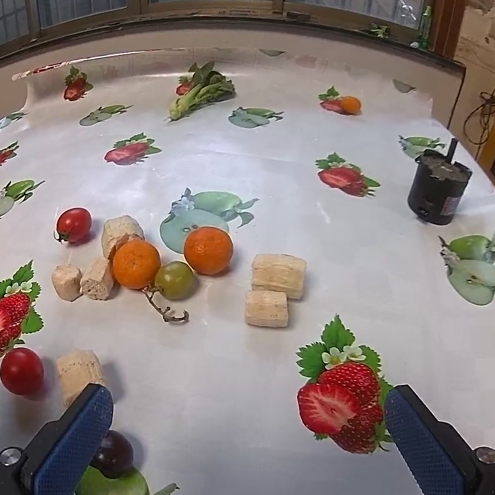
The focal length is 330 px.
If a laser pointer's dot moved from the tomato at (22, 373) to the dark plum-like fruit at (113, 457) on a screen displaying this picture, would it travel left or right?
Right
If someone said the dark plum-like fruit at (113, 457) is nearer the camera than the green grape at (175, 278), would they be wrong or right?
Right
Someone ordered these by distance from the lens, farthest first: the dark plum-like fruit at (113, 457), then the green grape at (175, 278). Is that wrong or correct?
Wrong
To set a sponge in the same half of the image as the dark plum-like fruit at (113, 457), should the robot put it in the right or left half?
Left
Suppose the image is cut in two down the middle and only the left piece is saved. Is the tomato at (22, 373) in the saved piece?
Yes
